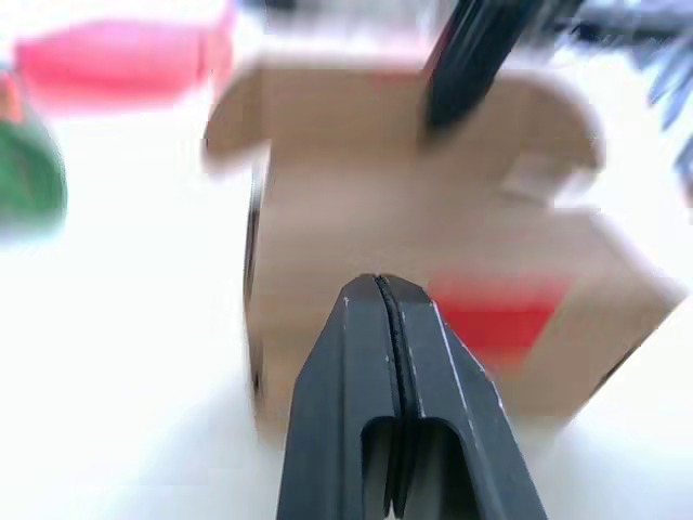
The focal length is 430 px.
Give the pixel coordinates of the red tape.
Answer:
[494,314]

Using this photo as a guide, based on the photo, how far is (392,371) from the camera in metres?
0.061

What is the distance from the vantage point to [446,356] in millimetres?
63

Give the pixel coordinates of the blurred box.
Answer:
[357,205]

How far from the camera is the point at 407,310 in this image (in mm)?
71

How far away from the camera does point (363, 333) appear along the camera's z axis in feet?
0.215

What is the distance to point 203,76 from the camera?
453 mm

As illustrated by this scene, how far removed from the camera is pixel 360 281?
0.084 meters

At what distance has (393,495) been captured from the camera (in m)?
0.063

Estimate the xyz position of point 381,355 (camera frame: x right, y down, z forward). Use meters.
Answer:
(0.005, 0.014, 0.062)

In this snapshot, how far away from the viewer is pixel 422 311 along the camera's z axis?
71 mm

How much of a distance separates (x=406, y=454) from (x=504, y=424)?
0.014 meters

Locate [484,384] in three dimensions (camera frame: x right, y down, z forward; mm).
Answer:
(20, 18, 61)
